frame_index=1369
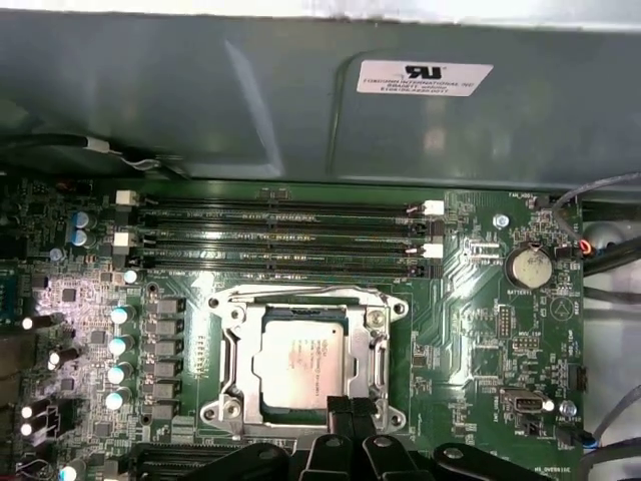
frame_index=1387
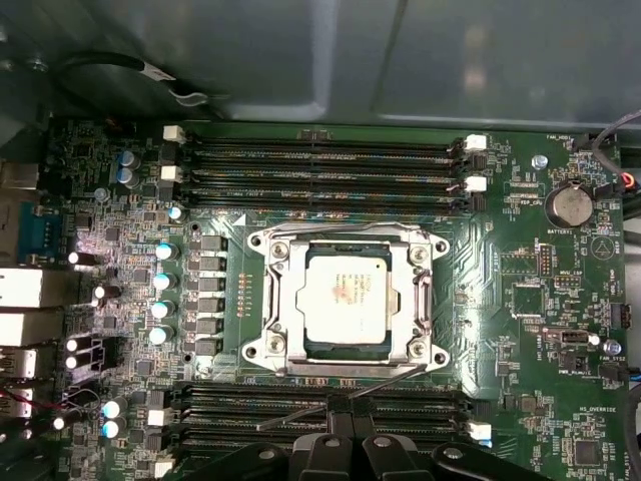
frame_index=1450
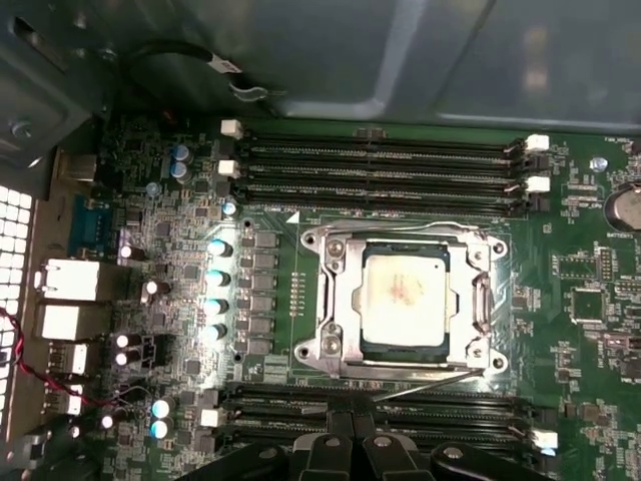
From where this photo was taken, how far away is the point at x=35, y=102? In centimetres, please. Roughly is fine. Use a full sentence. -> In this image, the depth of the point at x=35, y=102 is roughly 13 centimetres.
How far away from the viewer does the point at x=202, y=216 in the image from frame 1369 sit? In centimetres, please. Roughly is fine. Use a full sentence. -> Relative to the camera, the point at x=202, y=216 in the image from frame 1369 sits at a depth of 20 centimetres.
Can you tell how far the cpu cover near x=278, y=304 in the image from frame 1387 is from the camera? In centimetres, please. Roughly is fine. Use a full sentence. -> The cpu cover near x=278, y=304 in the image from frame 1387 has a depth from the camera of 20 centimetres.
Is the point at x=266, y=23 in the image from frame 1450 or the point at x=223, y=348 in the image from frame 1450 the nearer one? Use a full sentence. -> The point at x=266, y=23 in the image from frame 1450 and the point at x=223, y=348 in the image from frame 1450 differ in depth, and the closer of them is the point at x=266, y=23 in the image from frame 1450.
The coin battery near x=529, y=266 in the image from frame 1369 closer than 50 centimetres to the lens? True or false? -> true
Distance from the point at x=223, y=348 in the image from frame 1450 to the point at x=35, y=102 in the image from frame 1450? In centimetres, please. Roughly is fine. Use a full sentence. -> The straight-line distance between the point at x=35, y=102 in the image from frame 1450 and the point at x=223, y=348 in the image from frame 1450 is 13 centimetres.
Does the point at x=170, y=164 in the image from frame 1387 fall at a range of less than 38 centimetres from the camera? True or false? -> true
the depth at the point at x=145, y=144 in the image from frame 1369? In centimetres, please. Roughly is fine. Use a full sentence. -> The camera is separated from the point at x=145, y=144 in the image from frame 1369 by 17 centimetres.
